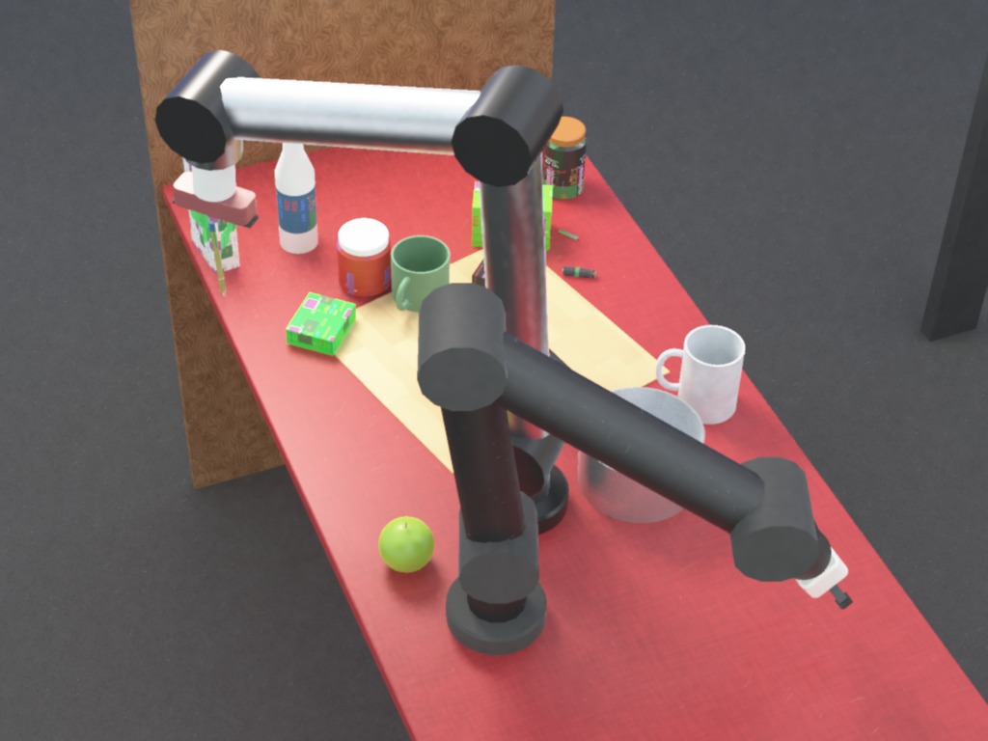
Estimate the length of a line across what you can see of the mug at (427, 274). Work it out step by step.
Real size ≈ 8.5 cm
Opposite edges: (392, 274), (449, 274)
Size in the image = 449 - 392 = 57 px
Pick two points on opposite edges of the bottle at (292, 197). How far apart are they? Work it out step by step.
Real size ≈ 5.7 cm
Opposite edges: (277, 199), (315, 196)
Size in the image = sqrt((315 - 277)^2 + (199 - 196)^2) = 38 px
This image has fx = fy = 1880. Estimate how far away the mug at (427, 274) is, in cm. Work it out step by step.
Depth = focal length * real size / size in the image = 1880 * 8.5 / 57 = 280.4 cm
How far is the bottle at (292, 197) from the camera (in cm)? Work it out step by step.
Depth = focal length * real size / size in the image = 1880 * 5.7 / 38 = 282.0 cm
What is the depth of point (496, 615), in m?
2.37
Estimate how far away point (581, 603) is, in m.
2.45
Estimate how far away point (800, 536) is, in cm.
210.7
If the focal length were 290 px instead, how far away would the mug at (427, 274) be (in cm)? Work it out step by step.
Depth = focal length * real size / size in the image = 290 * 8.5 / 57 = 43.2 cm
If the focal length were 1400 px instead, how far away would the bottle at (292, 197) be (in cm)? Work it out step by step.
Depth = focal length * real size / size in the image = 1400 * 5.7 / 38 = 210.0 cm
